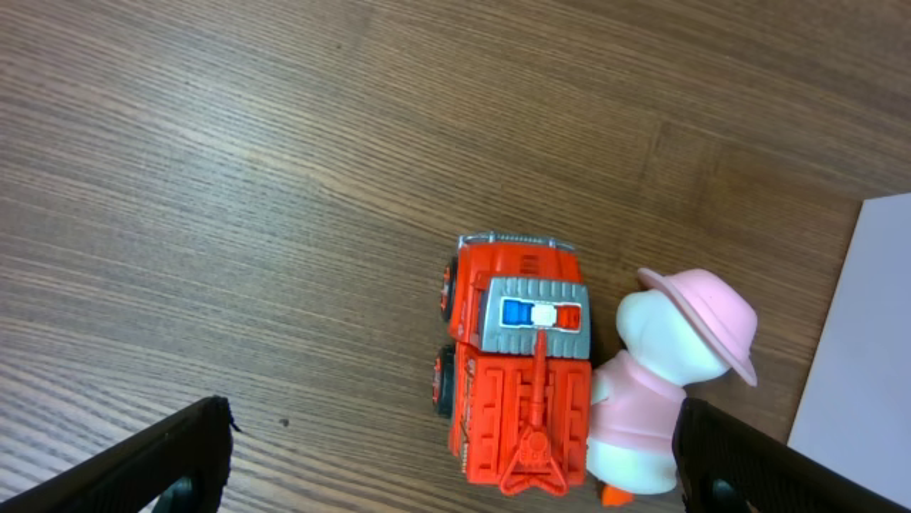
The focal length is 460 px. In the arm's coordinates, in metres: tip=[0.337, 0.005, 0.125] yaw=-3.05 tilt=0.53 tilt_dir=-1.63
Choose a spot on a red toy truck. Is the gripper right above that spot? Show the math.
Red toy truck: at (514, 368)
Going straight down, the gripper lands at: (431, 342)
Error right in the picture ≈ 0.028 m
Error up in the picture ≈ -0.002 m
Picture right, in the arm's axes = (cos(yaw), sin(yaw)) = (cos(-3.05), sin(-3.05)) = (-0.996, -0.091)
Picture up, in the arm's axes = (-sin(yaw), cos(yaw)) = (0.091, -0.996)
Move = error right × picture right + error up × picture up = 0.028 × (-0.996, -0.091) + (-0.002) × (0.091, -0.996) = (-0.028, -0.001) m
Target = tip + move = (0.337, 0.005) + (-0.028, -0.001) = (0.309, 0.004) m
Length of the move = √((-0.028)² + (-0.001)²) = 0.028 m
Lined up (within 0.02 m)? 0.028 ≥ 0.02, so no
